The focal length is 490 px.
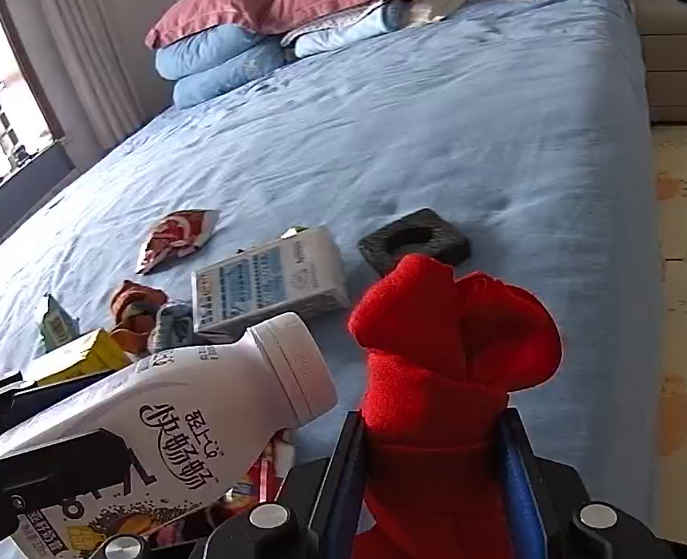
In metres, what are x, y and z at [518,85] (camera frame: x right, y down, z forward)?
(0.231, -0.270, 0.606)

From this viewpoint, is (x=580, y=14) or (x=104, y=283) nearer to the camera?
(x=104, y=283)

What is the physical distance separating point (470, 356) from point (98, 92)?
259.4cm

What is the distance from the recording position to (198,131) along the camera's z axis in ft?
4.013

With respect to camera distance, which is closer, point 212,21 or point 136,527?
point 136,527

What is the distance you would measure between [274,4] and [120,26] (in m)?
1.262

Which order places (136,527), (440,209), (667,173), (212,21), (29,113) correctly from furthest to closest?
(29,113) → (212,21) → (667,173) → (440,209) → (136,527)

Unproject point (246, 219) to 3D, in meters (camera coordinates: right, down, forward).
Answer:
(-0.115, -0.071, 0.568)

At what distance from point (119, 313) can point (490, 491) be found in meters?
0.407

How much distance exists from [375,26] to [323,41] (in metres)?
0.224

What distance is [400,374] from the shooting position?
108 mm

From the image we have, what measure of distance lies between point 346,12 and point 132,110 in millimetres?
1393

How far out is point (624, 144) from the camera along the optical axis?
43.7cm

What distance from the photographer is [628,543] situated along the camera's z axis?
5.9 centimetres

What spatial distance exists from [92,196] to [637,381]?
52.85 inches

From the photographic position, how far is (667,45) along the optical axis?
3.920ft

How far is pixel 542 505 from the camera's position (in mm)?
74

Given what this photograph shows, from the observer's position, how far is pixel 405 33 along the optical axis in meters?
1.305

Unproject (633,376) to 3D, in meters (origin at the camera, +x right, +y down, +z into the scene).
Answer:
(0.179, 0.060, 0.262)

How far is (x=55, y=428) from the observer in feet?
0.441

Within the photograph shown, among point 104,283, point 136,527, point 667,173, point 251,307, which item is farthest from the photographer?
point 667,173

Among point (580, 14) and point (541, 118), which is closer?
point (541, 118)

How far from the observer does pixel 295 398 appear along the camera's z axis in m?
0.153
